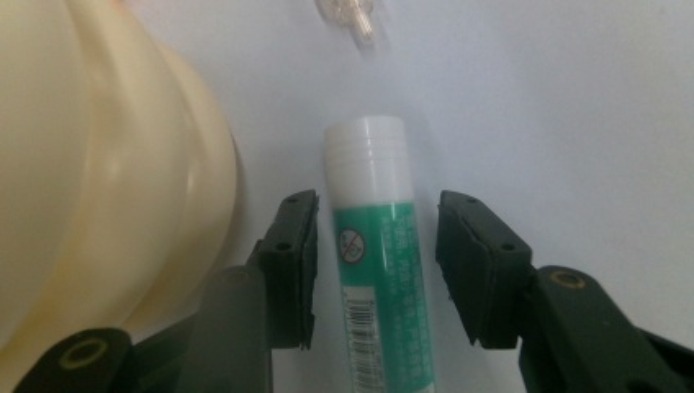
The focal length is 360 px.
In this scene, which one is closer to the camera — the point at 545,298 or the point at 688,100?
the point at 545,298

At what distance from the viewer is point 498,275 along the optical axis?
0.227 feet

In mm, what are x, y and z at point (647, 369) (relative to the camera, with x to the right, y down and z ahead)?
(40, 23, 47)

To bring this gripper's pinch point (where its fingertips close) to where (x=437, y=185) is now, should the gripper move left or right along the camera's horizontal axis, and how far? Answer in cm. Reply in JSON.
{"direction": "right", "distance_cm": 2.3}

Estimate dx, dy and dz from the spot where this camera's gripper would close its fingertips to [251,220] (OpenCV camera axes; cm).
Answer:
(-4.2, 0.2, 1.3)

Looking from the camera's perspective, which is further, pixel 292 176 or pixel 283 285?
pixel 292 176

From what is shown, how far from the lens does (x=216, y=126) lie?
0.360ft

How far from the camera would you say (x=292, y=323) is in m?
0.07

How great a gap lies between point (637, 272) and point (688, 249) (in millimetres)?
18

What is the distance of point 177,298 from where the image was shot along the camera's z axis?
0.11 metres

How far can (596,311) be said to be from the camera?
58 millimetres

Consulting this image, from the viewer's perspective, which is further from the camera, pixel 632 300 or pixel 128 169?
pixel 632 300

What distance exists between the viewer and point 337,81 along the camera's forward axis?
0.13 meters

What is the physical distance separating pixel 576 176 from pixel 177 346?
5.00 inches

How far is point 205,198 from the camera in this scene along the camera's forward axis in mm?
98

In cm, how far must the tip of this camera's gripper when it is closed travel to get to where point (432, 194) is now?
2.4

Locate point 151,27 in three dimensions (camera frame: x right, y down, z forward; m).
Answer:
(-0.073, -0.063, 0.132)

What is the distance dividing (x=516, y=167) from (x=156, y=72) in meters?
0.11

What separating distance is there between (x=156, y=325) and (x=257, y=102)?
0.259 ft

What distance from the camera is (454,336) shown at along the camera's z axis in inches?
4.69

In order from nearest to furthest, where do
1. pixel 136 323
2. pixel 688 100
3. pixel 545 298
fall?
pixel 545 298 → pixel 136 323 → pixel 688 100

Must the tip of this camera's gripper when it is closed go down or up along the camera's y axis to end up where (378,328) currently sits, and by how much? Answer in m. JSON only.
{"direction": "down", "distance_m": 0.029}

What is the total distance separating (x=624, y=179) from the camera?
0.390ft

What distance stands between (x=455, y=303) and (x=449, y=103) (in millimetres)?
69

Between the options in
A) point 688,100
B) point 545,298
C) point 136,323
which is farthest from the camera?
point 688,100

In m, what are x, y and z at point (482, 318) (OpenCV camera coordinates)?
(0.028, 0.025, 0.073)

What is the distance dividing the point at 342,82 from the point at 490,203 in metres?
0.07
